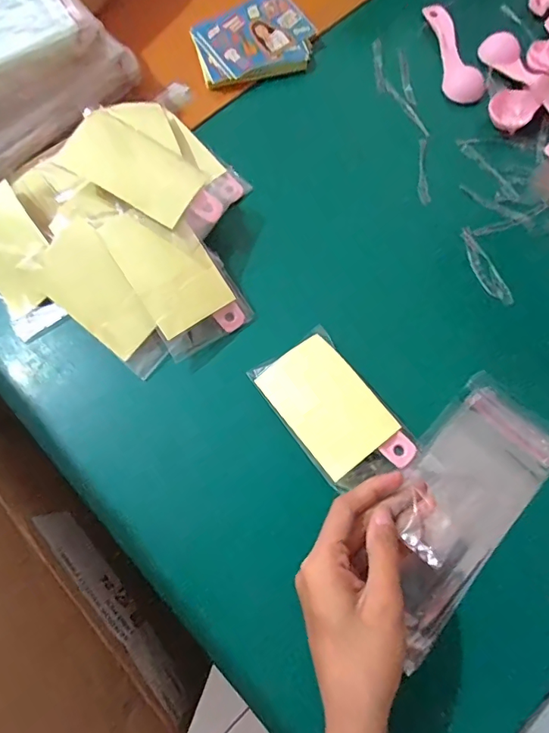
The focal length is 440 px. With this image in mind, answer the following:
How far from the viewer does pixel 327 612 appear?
0.747 ft

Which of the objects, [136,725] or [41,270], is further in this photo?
[41,270]

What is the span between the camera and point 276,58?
1.307ft

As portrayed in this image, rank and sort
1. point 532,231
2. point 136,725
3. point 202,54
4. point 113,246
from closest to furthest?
1. point 136,725
2. point 113,246
3. point 532,231
4. point 202,54

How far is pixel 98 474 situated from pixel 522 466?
0.299 meters

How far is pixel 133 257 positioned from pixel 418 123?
0.899ft

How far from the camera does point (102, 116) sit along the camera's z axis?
333 mm

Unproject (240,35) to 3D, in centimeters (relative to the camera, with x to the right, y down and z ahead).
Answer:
(-3.0, -29.5, 40.1)

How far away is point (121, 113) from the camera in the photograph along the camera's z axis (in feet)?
1.118

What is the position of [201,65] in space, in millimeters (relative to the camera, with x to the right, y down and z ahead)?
(-65, -268, 401)

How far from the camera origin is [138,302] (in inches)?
12.76

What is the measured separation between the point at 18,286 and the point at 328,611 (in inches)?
12.45

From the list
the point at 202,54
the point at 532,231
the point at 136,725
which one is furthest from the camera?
the point at 202,54

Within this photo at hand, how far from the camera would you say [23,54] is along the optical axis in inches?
12.50

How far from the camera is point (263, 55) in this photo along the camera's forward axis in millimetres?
399

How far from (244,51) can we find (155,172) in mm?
164

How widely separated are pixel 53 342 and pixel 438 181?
0.342 meters

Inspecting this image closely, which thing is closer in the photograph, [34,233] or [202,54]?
[34,233]

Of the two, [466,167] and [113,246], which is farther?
[466,167]

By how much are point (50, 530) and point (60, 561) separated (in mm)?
28

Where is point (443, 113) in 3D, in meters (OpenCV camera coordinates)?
(0.150, -0.223, 0.393)

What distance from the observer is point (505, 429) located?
0.315 m

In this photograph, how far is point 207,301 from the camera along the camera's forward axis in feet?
1.097
